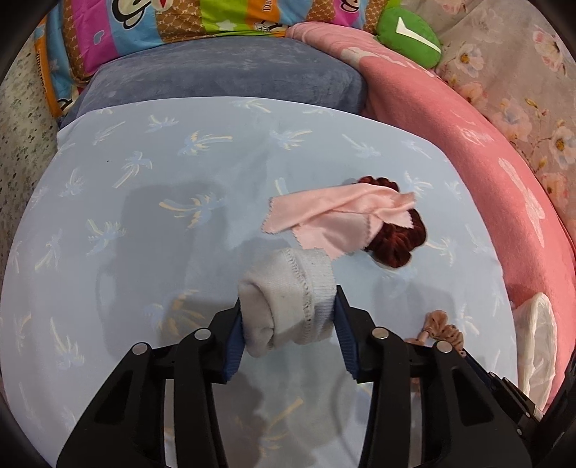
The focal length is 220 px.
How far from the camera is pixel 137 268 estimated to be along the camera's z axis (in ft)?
0.43

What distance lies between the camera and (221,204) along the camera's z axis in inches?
6.67

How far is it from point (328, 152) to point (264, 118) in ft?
0.29

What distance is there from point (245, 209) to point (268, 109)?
0.16 meters

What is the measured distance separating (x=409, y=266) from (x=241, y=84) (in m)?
0.41

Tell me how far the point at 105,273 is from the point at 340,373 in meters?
0.18

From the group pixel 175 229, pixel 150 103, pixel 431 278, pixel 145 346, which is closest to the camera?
pixel 145 346

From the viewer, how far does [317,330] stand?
0.11m

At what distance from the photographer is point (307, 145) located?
0.738ft

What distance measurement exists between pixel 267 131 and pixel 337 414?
26.7 centimetres

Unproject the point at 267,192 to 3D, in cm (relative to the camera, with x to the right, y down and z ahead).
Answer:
(-2.2, -3.6, 18.3)

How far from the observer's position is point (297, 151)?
0.22m

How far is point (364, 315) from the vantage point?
9.0 centimetres

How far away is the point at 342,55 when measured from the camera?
47.3cm

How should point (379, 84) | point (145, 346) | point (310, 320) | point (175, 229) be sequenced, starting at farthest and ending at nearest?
point (379, 84)
point (175, 229)
point (310, 320)
point (145, 346)

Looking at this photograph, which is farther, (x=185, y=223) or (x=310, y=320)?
(x=185, y=223)

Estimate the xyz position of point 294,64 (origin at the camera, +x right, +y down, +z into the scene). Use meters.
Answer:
(0.004, -0.401, 0.405)

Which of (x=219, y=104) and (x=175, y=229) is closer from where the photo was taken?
(x=175, y=229)

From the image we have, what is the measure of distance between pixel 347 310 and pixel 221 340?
5.5cm

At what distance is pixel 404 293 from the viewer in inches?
6.46

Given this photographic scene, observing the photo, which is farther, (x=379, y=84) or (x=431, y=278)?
(x=379, y=84)

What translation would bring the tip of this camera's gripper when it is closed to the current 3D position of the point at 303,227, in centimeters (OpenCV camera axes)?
(0.8, -4.1, 4.1)

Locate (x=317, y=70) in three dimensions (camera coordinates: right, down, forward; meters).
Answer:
(0.058, -0.395, 0.419)

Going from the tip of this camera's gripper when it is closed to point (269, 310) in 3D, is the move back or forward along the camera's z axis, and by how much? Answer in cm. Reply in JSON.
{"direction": "back", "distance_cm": 3.4}

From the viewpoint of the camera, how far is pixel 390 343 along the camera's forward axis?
0.227 feet

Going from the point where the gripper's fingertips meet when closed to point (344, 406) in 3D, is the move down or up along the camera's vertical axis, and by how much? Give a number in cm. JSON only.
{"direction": "down", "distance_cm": 8.1}

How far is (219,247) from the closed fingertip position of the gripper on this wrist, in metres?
0.06
